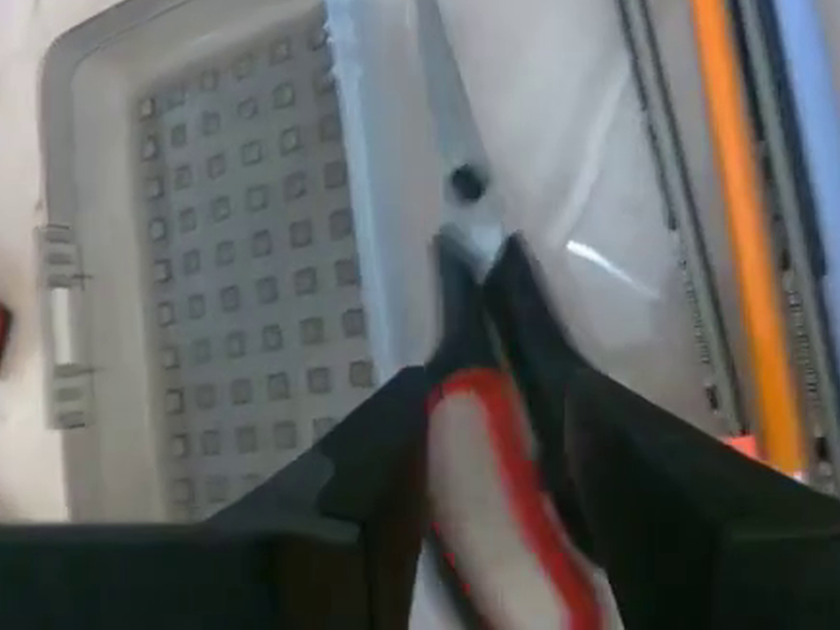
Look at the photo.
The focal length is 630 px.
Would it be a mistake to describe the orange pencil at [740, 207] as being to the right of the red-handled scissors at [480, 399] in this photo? no
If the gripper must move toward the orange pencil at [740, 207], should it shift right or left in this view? right
